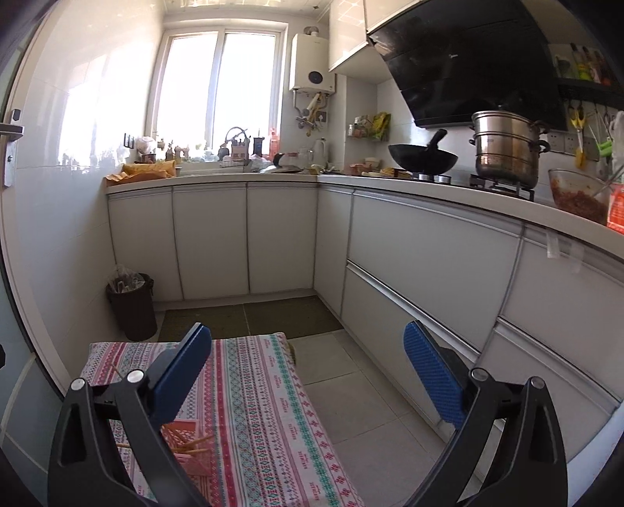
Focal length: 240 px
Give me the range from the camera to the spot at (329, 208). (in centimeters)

121.7 centimeters, roughly.

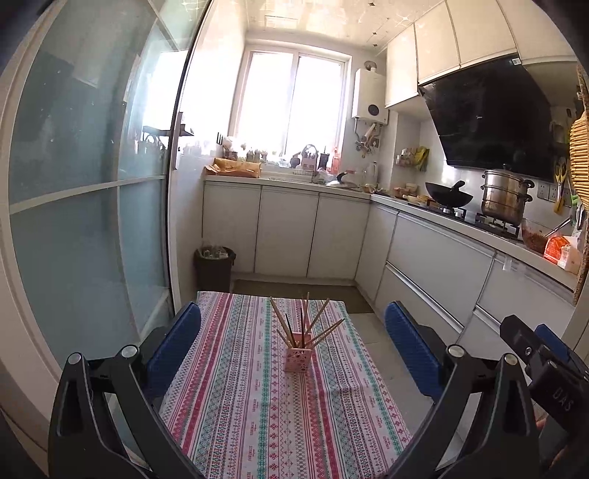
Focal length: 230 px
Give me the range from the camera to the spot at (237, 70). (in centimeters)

165.4 centimeters, roughly.

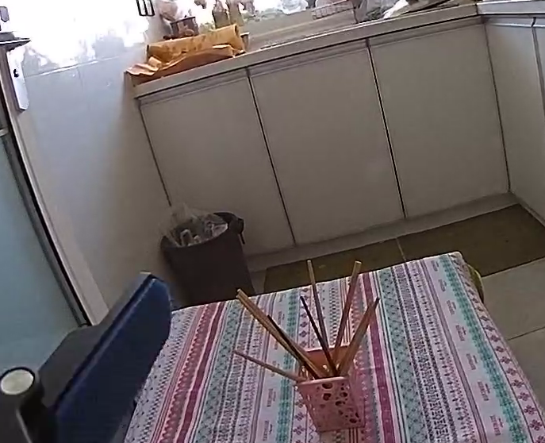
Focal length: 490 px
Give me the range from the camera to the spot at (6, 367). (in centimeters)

58.6 centimeters, roughly.

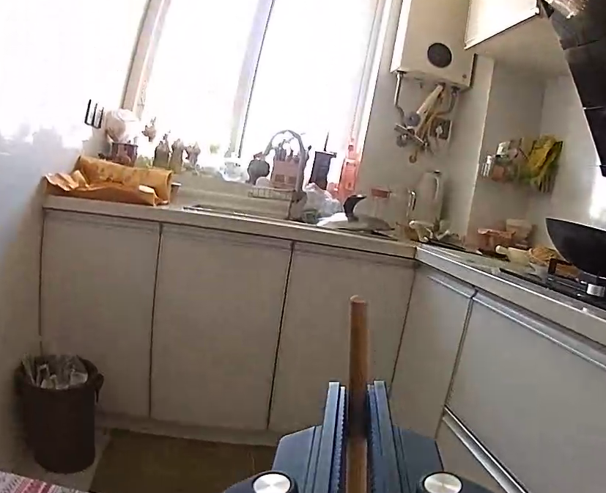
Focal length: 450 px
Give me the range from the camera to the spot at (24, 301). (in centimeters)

116.5 centimeters, roughly.

